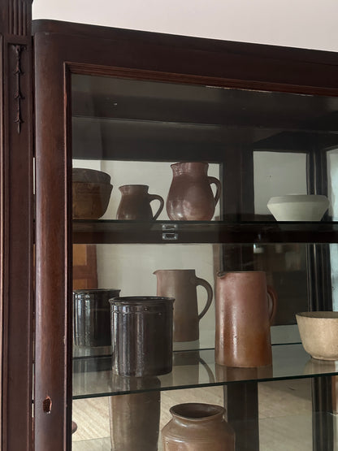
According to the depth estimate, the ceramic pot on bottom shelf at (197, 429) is 2.16 m from the camera.
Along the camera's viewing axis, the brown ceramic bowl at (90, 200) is 2.10 m out.
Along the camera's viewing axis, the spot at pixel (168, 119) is 2.20 m out.
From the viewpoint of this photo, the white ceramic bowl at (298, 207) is 2.28 m away.
